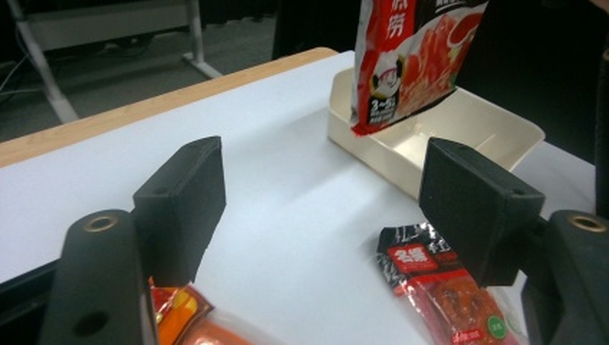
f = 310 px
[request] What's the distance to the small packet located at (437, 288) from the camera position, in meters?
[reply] 0.281
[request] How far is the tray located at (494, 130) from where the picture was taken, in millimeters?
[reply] 398
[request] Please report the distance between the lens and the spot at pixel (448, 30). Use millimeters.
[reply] 283
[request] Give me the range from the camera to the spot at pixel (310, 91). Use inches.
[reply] 21.5
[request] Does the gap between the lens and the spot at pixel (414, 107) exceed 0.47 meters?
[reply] nope
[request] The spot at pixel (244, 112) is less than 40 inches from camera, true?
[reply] yep
